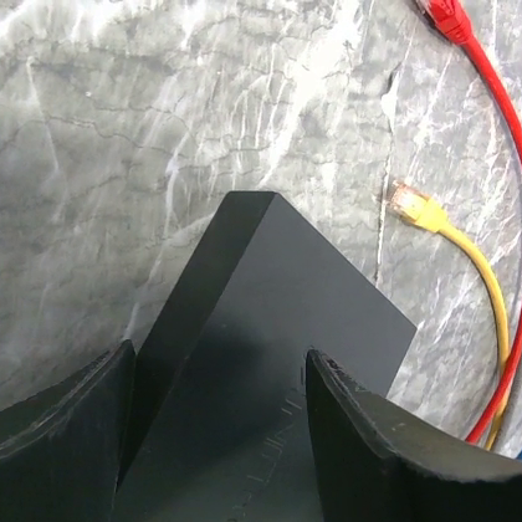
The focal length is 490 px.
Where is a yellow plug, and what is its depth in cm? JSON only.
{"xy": [409, 204], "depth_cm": 22.2}
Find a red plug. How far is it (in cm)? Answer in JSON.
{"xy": [454, 24], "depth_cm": 21.0}
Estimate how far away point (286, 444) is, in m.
0.164
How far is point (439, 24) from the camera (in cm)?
21.1
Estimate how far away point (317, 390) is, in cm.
12.6
